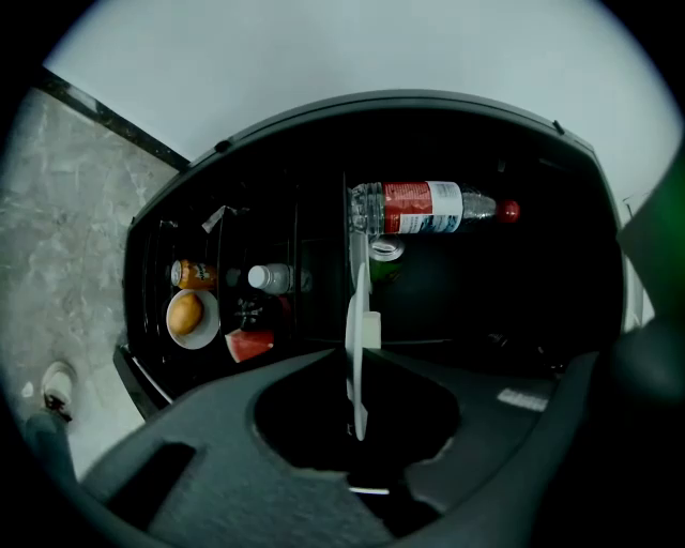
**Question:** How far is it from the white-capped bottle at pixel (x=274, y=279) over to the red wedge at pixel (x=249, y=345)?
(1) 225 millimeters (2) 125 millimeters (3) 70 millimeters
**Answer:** (2)

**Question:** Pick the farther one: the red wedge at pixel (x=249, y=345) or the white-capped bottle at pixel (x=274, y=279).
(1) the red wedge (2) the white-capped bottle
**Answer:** (2)

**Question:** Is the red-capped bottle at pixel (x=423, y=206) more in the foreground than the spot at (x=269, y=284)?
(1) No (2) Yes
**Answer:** (2)

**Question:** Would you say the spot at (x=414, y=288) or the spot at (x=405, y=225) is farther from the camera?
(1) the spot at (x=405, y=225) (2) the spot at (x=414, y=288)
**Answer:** (2)

